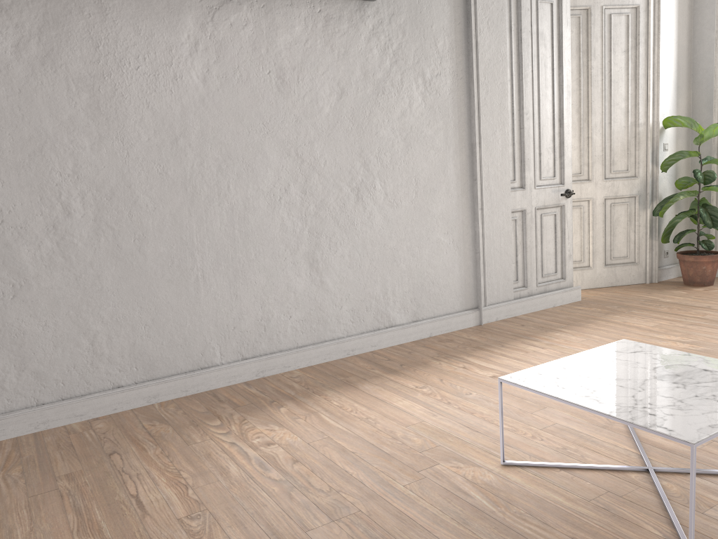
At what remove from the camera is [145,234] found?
3.65 metres

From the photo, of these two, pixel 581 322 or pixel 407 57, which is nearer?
pixel 407 57

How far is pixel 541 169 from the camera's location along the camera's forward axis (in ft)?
17.6

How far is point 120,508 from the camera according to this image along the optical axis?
2543 millimetres

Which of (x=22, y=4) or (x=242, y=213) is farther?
(x=242, y=213)

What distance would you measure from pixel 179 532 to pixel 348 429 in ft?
3.47

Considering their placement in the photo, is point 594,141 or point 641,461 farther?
point 594,141

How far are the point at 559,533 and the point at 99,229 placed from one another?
2.80 meters

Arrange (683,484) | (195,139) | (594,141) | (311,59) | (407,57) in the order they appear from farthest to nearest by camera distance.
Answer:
(594,141) > (407,57) > (311,59) > (195,139) > (683,484)

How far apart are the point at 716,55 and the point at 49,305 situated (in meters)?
6.26

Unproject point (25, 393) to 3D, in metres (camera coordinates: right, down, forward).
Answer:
(-1.82, 0.65, 3.40)

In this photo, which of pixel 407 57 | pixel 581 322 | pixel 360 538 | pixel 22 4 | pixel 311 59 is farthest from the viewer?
pixel 581 322

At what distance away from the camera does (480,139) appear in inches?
194

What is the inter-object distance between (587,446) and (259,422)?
1.66 m

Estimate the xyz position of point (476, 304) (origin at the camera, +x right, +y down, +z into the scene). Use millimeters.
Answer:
(961, 240, 5088)

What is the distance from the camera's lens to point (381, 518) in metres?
2.34

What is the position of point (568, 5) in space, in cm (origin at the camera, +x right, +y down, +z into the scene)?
(179, -230, 532)

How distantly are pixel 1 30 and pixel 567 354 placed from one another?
12.5ft

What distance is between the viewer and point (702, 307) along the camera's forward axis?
5166mm

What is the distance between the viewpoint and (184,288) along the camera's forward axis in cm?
380

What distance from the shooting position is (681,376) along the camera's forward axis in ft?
8.21

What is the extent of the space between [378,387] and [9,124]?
2483 millimetres

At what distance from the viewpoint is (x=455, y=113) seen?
4.77 m
